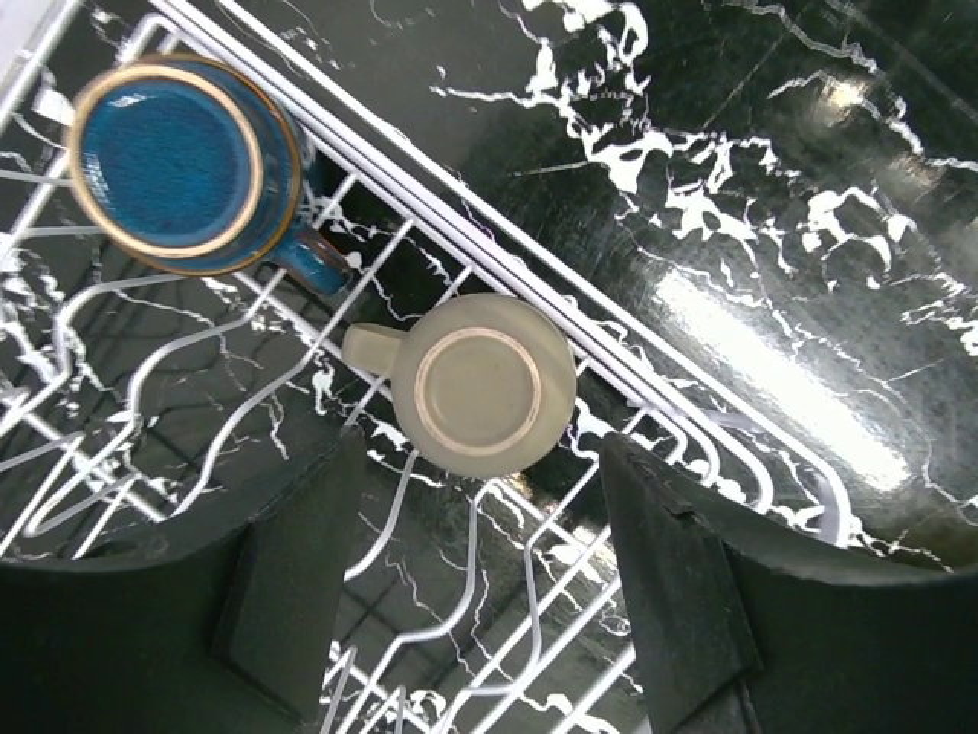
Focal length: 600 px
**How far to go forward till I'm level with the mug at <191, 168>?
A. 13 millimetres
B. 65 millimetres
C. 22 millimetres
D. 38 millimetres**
B

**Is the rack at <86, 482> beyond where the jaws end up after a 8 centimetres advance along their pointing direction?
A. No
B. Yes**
A

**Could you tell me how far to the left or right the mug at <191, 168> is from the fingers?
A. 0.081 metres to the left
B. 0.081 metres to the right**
A

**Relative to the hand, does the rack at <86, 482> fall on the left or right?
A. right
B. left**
B

